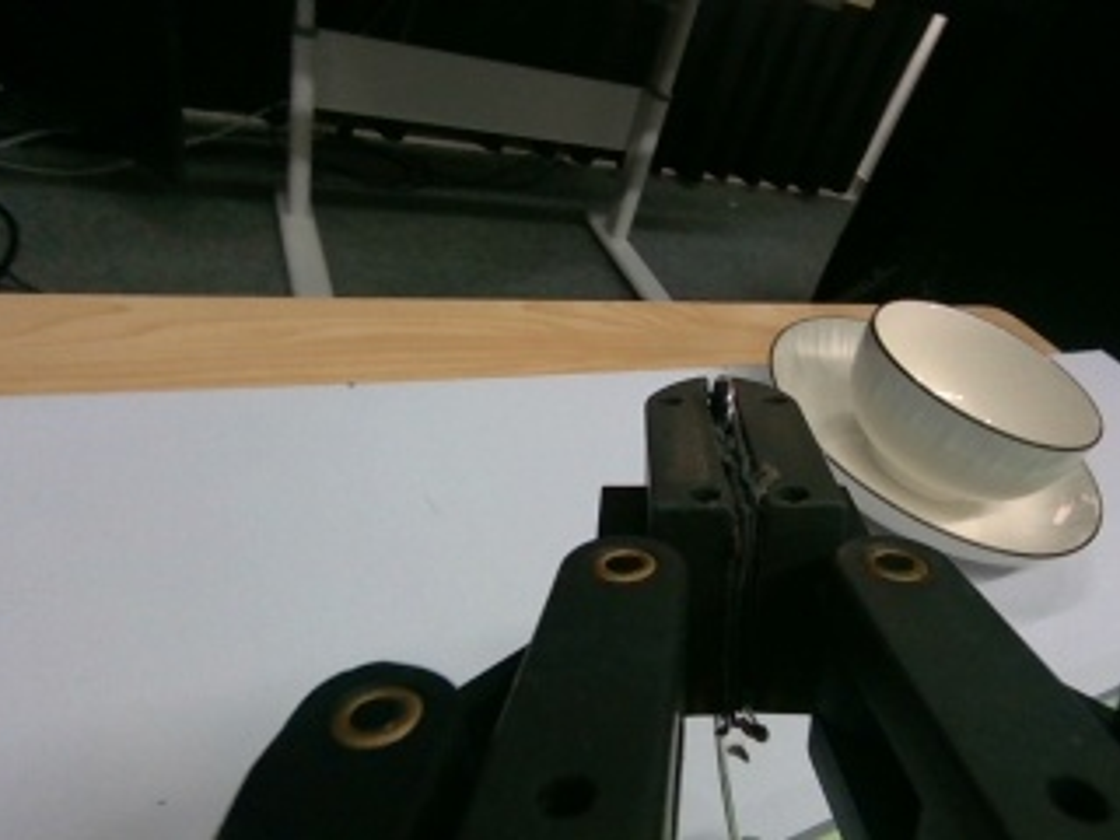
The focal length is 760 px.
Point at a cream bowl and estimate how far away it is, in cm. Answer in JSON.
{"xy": [967, 456], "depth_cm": 32.3}
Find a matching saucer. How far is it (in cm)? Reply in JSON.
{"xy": [1044, 519], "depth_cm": 36.4}
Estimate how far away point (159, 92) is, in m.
1.283
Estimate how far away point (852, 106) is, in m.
2.576
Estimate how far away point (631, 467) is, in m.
0.337
